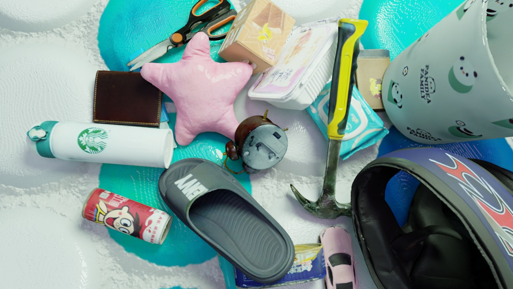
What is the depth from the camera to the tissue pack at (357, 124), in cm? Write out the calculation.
Edge pixels: (326, 83), (373, 144)
Real size across the view ~ 13.4 cm
Size in pixels = sqrt((373 - 326)**2 + (144 - 83)**2) = 77 px
Focal length ~ 370 px
Depth = focal length * real size / size in pixels = 370 * 13.4 / 77 = 64.4 cm
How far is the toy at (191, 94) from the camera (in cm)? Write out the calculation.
Edge pixels: (185, 48), (233, 139)
Real size across the view ~ 17.5 cm
Size in pixels = sqrt((233 - 185)**2 + (139 - 48)**2) = 103 px
Depth = focal length * real size / size in pixels = 370 * 17.5 / 103 = 62.9 cm
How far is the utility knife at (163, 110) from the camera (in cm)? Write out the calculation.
Edge pixels: (137, 50), (174, 148)
Real size across the view ~ 18.6 cm
Size in pixels = sqrt((174 - 137)**2 + (148 - 50)**2) = 105 px
Depth = focal length * real size / size in pixels = 370 * 18.6 / 105 = 65.5 cm
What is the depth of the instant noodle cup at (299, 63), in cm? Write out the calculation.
Edge pixels: (339, 18), (272, 105)
Real size across the view ~ 18.8 cm
Size in pixels = sqrt((339 - 272)**2 + (105 - 18)**2) = 110 px
Depth = focal length * real size / size in pixels = 370 * 18.8 / 110 = 63.2 cm
